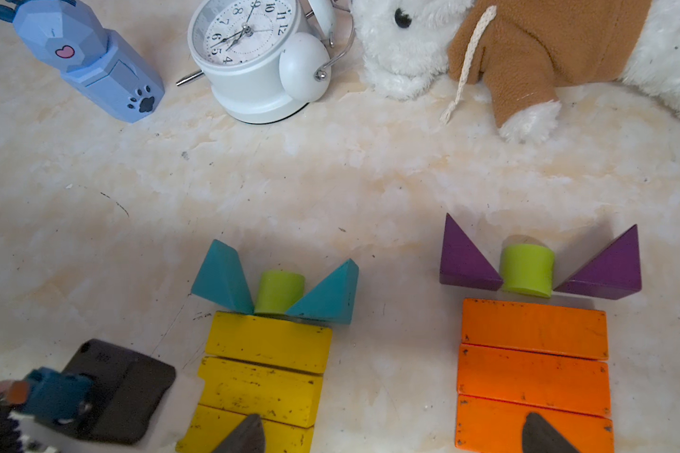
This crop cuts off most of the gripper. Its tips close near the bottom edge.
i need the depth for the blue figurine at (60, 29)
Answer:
roughly 25.3 centimetres
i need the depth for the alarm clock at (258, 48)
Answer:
roughly 27.2 centimetres
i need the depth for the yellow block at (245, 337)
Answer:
roughly 23.3 centimetres
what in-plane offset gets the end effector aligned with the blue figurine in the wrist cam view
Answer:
26.4 centimetres left, 12.6 centimetres up
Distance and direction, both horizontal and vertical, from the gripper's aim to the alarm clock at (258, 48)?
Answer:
11.4 centimetres left, 11.5 centimetres up
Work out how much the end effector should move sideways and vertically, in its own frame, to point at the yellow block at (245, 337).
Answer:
10.6 centimetres left, 6.6 centimetres down
